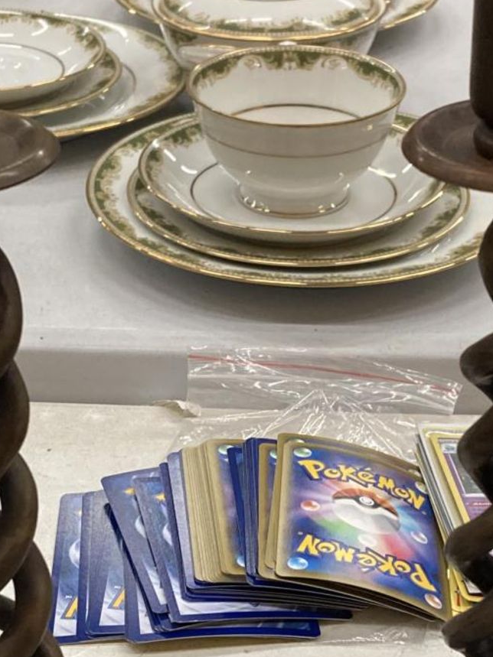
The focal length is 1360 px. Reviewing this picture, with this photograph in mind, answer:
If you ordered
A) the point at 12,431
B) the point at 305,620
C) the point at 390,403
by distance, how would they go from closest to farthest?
the point at 12,431
the point at 305,620
the point at 390,403

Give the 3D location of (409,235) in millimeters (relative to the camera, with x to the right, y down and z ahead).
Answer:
(106, -60, 891)

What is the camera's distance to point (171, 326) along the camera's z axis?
0.85 meters

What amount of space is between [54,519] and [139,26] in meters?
0.71

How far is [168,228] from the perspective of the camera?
0.89 m

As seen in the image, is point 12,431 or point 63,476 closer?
point 12,431

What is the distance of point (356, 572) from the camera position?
0.68m

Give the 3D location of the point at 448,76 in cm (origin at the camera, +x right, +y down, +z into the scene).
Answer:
(18, -22, 121)

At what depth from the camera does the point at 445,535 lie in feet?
2.34

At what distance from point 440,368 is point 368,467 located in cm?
11

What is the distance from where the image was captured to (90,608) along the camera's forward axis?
0.69 metres

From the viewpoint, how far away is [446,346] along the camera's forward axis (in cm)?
83

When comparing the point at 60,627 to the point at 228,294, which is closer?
the point at 60,627

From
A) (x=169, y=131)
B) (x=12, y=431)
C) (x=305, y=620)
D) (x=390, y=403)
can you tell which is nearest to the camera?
(x=12, y=431)

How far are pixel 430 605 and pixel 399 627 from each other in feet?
0.07

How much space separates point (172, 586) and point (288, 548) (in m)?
0.06

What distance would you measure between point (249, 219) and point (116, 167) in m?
0.13

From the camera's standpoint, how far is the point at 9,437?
457 mm

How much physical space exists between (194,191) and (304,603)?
35 centimetres

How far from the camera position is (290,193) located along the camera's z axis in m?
0.88

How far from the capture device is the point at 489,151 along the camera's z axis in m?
0.43

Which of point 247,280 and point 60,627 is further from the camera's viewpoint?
point 247,280

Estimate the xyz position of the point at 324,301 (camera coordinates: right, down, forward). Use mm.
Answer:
(50, -17, 879)
